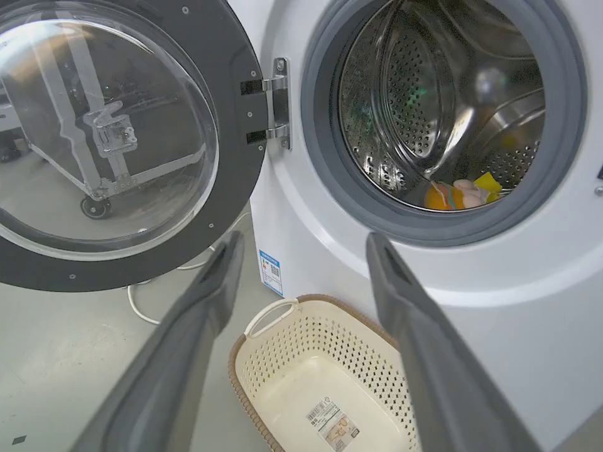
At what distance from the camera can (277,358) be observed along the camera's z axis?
1.953ft

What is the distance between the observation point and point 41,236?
34.7 cm

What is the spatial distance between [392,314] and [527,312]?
36.1 cm

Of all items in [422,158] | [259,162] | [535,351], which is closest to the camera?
[535,351]

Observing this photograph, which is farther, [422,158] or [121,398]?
[422,158]

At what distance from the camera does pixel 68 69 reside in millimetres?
302

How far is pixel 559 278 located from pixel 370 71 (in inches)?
23.66

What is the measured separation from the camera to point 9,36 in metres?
0.277

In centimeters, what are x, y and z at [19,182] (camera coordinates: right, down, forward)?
(-31.2, -4.8, 32.3)

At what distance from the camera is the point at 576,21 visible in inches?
9.35

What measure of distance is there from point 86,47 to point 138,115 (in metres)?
0.079

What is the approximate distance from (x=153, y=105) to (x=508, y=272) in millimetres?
455

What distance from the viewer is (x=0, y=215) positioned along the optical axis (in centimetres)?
32.6

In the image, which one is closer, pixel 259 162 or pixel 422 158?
pixel 259 162

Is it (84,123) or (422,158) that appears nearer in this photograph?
(84,123)

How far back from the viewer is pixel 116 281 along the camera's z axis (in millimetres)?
464

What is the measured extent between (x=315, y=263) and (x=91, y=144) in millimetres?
404

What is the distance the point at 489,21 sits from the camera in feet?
1.829

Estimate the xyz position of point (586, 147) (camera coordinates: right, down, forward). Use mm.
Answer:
(255, -70, 268)

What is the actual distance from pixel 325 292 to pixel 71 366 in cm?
57.1

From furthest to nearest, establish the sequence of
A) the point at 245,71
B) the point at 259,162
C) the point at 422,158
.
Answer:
the point at 422,158 > the point at 259,162 > the point at 245,71

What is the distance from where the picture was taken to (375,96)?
75.7cm

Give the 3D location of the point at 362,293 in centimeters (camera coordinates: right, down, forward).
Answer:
(10.5, 11.8, 54.0)
